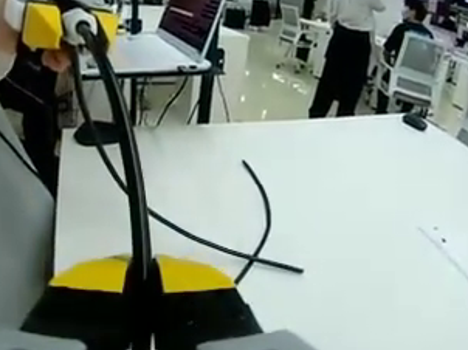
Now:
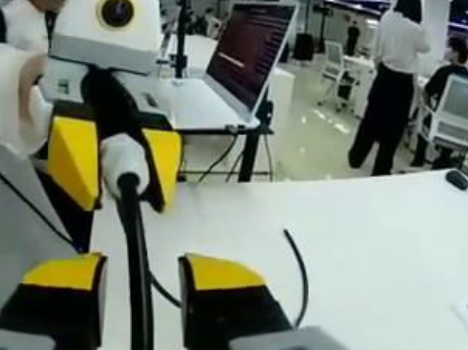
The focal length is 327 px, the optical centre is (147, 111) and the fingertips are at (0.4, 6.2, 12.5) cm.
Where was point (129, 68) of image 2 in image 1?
out of view
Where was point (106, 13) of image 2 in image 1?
out of view
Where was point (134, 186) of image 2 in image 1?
[87, 29]
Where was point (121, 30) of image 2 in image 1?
out of view
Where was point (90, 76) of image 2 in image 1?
out of view
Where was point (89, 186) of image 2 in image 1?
[55, 33]
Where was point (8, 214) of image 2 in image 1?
out of view
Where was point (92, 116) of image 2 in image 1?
[55, 5]
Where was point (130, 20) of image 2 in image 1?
out of view
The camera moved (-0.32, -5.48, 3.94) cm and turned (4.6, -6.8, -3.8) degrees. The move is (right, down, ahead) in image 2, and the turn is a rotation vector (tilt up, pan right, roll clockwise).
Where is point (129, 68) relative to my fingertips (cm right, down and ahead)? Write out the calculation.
Match in image 1: out of view, so can't triangulate
Depth ≈ 24.0 cm
Right of the camera = (x - centre x) × depth / focal length = (129 - 147) × 24.0 / 327 = -1.3 cm
Down from the camera = (y - centre y) × depth / focal length = (68 - 111) × 24.0 / 327 = -3.2 cm
Offset = (right, down, depth) - fingertips = (-1.3, -3.2, 24.0) - (0.4, 6.2, 12.5) = (-1.7, -9.4, 11.5) cm
Between the fingers? no
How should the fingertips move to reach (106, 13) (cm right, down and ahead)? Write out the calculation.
Match in image 1: out of view, so can't triangulate
Depth ≈ 22.7 cm
Right of the camera ≈ -3.0 cm
Down from the camera ≈ -7.1 cm
Offset = (right, down, depth) - fingertips = (-3.0, -7.1, 22.7) - (0.4, 6.2, 12.5) = (-3.4, -13.3, 10.2) cm
Between the fingers? no
